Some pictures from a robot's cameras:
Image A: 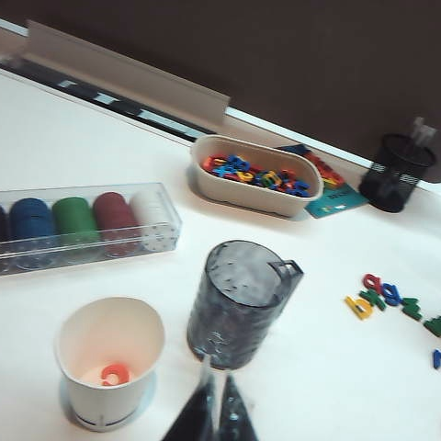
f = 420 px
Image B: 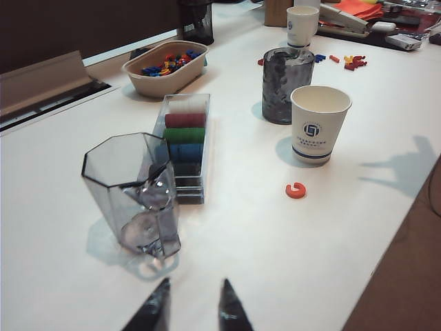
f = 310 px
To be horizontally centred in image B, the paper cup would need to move left.
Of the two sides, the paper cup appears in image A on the left.
